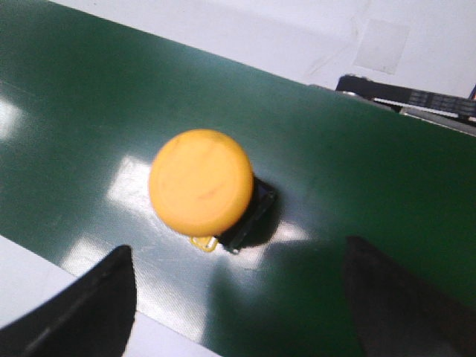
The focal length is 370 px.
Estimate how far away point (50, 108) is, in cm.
22.8
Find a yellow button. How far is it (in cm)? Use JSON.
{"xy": [201, 180], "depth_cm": 12.7}
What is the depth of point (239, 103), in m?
0.21
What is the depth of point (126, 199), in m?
0.21
